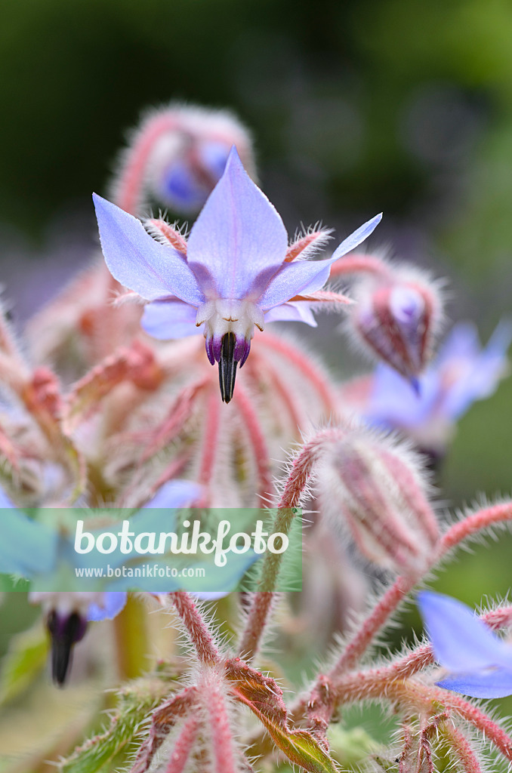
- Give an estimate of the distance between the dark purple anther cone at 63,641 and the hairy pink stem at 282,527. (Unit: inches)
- approximately 1 inch
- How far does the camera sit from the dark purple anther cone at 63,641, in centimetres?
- approximately 11 centimetres
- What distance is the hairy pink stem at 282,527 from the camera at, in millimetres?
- approximately 93 millimetres
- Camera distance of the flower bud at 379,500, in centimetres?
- approximately 11 centimetres
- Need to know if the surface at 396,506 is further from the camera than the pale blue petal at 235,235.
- yes
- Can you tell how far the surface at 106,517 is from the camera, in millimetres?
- approximately 106 millimetres
